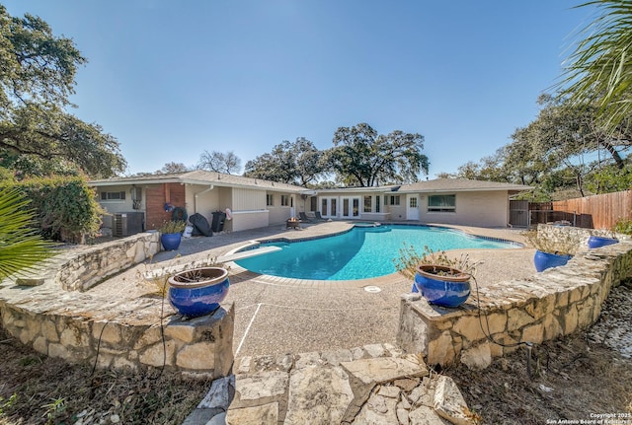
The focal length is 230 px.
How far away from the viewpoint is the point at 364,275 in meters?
6.79

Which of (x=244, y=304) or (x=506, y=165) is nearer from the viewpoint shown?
(x=244, y=304)

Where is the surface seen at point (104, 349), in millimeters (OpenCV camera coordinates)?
(-1806, 1170, 1994)

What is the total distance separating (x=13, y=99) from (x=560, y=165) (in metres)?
33.8

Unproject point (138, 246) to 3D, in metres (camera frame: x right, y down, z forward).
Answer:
(-4.88, 0.92, 6.43)

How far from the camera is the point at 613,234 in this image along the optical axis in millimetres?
6629

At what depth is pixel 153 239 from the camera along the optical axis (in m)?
7.23

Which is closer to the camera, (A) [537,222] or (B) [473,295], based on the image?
(B) [473,295]

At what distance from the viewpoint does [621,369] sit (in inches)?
88.9

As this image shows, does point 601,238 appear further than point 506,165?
No

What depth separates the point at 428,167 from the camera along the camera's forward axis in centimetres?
2870

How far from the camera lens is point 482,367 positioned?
2.24m

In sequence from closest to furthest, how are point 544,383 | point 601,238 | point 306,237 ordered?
point 544,383 < point 601,238 < point 306,237

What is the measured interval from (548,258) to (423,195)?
1381 cm

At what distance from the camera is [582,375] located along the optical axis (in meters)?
2.21

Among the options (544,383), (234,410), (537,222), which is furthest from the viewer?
(537,222)

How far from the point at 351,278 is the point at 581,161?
20.6 meters

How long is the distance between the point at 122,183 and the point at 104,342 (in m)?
11.0

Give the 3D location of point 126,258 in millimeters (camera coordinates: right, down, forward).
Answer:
(-4760, 1168, 5887)

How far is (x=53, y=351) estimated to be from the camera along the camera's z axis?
83.9 inches

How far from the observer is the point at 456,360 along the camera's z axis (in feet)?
7.19

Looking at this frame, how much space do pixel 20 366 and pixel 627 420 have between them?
4858 mm

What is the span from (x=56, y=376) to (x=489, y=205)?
19820mm
